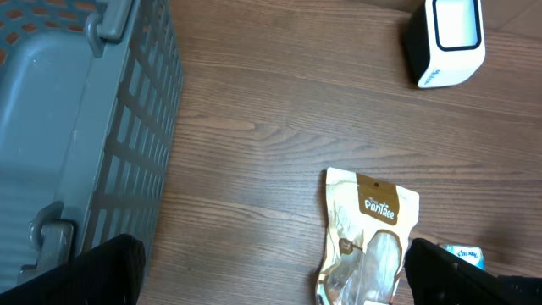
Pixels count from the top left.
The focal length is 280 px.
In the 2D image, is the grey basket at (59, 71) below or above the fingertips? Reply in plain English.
In the 2D image, the grey basket at (59, 71) is above the fingertips.
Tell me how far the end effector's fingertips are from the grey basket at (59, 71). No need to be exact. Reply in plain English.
That's about 45 centimetres.
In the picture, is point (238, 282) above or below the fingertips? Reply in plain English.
Point (238, 282) appears below the fingertips in the picture.
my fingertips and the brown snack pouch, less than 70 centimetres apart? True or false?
True.
